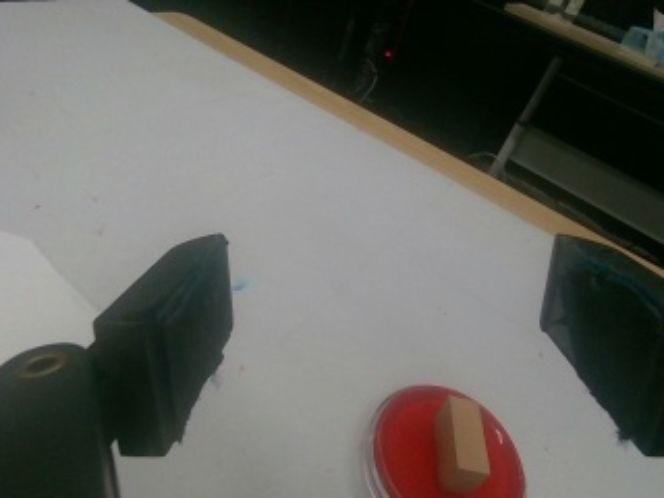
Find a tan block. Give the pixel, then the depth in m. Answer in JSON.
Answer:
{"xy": [459, 443], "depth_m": 0.193}

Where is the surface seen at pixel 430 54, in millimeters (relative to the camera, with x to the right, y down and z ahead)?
(391, -768, 1764)

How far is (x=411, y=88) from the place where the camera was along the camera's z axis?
6.149 feet

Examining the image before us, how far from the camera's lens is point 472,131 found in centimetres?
176.7

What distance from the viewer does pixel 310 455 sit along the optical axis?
0.215 m

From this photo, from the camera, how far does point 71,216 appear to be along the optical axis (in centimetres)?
29.4

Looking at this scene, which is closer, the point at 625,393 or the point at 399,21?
the point at 625,393

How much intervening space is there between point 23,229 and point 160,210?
0.079 m

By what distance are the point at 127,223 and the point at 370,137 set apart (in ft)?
0.912

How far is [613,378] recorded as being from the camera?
2.98 inches

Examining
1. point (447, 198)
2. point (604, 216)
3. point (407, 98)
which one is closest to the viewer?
point (447, 198)

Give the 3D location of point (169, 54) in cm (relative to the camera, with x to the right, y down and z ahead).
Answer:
(-18.5, -22.1, 52.0)

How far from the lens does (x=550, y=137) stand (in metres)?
1.578

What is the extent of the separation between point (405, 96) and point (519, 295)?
1.713 m

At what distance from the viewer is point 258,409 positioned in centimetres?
22.6

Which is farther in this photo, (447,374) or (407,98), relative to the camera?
(407,98)

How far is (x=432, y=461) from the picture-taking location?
0.685 ft

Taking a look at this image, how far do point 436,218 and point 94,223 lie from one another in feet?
0.877
